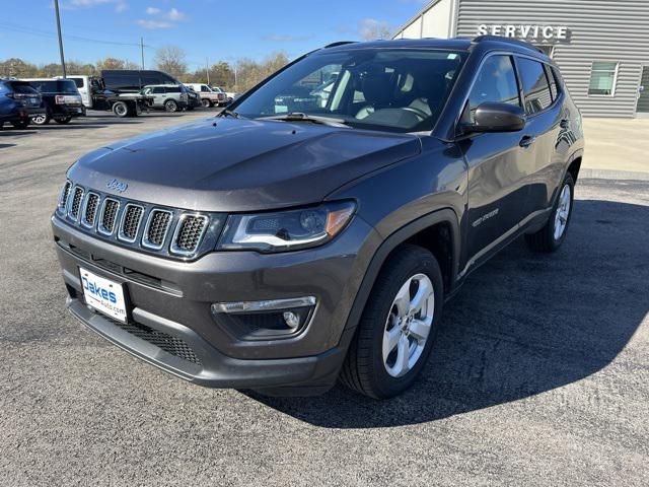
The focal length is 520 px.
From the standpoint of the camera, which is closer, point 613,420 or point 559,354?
point 613,420

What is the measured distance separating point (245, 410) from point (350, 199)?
122cm

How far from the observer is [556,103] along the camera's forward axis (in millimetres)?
4535

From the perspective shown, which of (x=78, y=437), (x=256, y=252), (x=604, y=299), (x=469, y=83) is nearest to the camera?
(x=256, y=252)

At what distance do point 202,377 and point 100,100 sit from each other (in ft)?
104

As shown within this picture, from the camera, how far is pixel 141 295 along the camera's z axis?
2.19 metres

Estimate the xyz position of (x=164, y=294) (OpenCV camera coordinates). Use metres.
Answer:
(-0.64, 0.20, 2.09)

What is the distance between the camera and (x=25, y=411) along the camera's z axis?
101 inches

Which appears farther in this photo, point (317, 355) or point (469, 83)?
point (469, 83)

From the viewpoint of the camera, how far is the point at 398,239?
2.34m

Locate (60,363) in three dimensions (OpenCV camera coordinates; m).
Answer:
(-1.51, 0.69, 3.00)

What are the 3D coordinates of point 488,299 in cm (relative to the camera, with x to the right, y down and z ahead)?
(125, 43, 399)

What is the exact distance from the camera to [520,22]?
21828 mm

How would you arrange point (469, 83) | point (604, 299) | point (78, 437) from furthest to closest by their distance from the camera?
point (604, 299)
point (469, 83)
point (78, 437)

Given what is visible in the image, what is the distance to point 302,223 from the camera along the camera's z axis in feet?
6.70

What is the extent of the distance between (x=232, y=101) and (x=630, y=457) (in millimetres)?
3209

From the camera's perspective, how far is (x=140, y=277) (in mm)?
2180

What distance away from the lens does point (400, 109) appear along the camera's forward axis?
120 inches

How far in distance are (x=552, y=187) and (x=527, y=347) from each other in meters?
1.79

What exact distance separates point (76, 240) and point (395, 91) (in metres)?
1.97

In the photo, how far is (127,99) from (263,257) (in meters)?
29.1

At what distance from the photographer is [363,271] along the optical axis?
7.13 ft

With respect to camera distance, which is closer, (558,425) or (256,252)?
(256,252)
